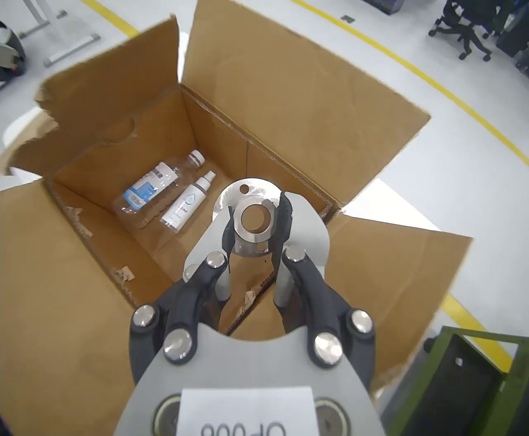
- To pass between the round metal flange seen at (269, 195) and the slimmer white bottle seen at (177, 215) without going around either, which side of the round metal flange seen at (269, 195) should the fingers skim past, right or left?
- Left
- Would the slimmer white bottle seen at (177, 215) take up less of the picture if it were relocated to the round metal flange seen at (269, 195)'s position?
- No
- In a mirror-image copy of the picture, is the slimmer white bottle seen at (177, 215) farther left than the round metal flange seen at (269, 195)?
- No
